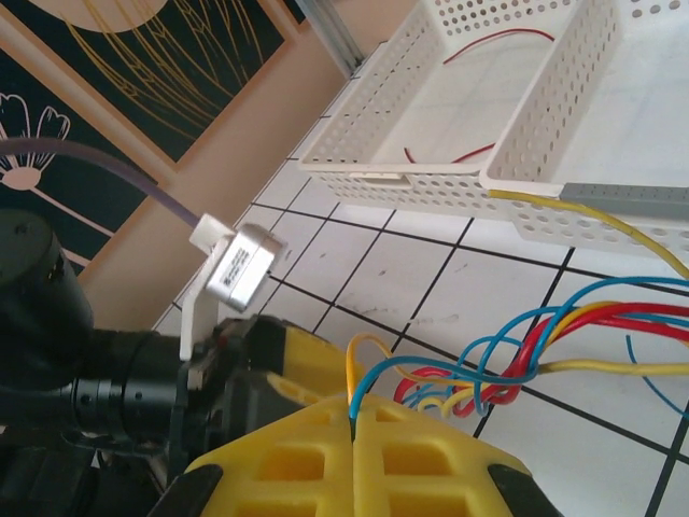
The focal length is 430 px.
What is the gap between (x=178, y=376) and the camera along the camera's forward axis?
8.45 inches

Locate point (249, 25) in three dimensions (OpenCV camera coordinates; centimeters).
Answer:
(-16.3, -40.8, 72.5)

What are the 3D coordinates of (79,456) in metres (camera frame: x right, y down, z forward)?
(-0.227, 0.165, 0.360)

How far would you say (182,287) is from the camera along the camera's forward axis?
0.726m

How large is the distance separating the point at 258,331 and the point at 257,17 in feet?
2.166

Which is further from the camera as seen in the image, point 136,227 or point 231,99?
point 231,99

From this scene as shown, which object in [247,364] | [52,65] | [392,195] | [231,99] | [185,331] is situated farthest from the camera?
[231,99]

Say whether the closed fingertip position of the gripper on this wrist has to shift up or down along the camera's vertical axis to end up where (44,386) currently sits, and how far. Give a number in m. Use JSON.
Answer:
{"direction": "down", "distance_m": 0.024}

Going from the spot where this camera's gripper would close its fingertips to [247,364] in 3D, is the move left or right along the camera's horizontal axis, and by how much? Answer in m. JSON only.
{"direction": "left", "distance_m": 0.057}

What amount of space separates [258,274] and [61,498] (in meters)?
0.283

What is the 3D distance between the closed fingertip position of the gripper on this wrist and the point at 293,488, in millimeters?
35

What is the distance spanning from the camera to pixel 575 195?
25.9cm

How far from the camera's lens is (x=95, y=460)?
0.457m

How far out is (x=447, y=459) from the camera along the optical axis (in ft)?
0.222

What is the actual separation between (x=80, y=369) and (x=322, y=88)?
750mm

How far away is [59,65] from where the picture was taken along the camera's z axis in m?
0.568

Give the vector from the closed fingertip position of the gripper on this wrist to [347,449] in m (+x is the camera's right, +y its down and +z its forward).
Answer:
(-0.002, -0.004, -0.025)

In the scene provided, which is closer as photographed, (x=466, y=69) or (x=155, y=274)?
(x=466, y=69)

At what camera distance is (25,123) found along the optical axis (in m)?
0.555

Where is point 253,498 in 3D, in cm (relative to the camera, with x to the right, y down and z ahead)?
(-1.3, 3.3, 5.9)

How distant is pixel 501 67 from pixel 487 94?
49 millimetres

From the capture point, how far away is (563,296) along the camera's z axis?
314 mm

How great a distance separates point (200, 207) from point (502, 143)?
54.4 cm

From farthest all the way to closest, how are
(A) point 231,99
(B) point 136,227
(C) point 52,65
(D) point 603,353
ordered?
(A) point 231,99, (B) point 136,227, (C) point 52,65, (D) point 603,353

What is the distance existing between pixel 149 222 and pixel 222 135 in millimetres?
192

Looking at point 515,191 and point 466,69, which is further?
point 466,69

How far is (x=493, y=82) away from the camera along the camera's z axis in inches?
20.37
